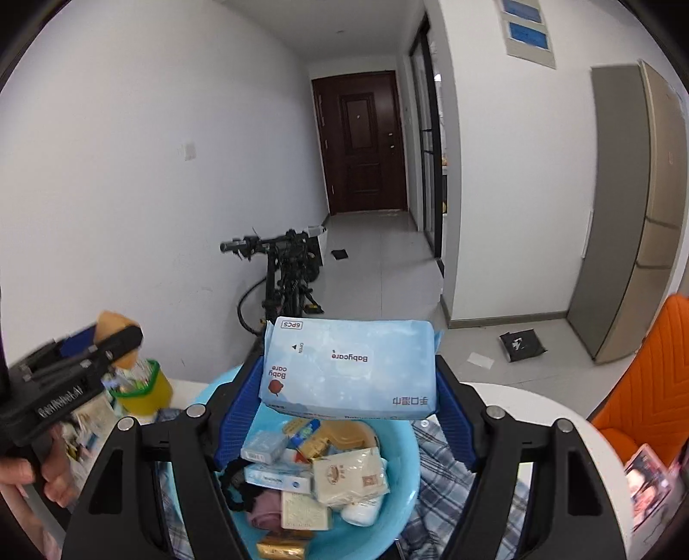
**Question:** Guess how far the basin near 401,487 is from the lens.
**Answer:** approx. 20.6 centimetres

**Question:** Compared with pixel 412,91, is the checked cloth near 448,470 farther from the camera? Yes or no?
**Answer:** no

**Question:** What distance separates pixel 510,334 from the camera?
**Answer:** approx. 138.4 centimetres

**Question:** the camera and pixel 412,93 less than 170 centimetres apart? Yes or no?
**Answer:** no

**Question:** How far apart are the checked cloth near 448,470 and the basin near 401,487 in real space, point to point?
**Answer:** approx. 13.5 centimetres

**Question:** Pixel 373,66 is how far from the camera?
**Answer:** approx. 270.4 centimetres

